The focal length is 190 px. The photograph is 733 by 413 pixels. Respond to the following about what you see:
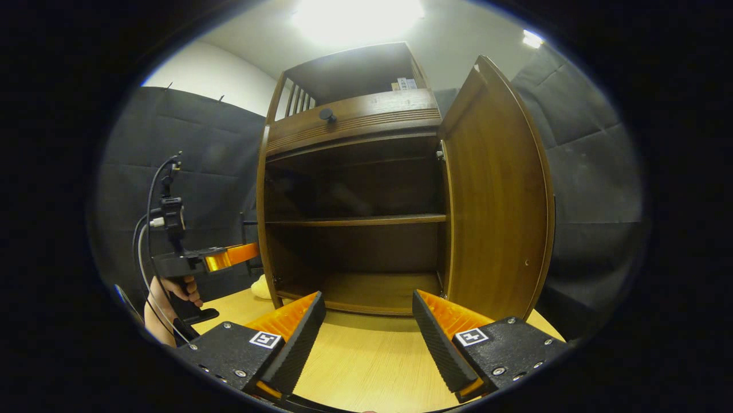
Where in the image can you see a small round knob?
[327,115]

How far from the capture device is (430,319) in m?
0.10

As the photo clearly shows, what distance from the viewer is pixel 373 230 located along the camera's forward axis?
0.79 meters

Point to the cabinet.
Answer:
(352,123)

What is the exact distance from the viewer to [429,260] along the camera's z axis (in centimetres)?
74.4

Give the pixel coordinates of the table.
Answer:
(366, 367)
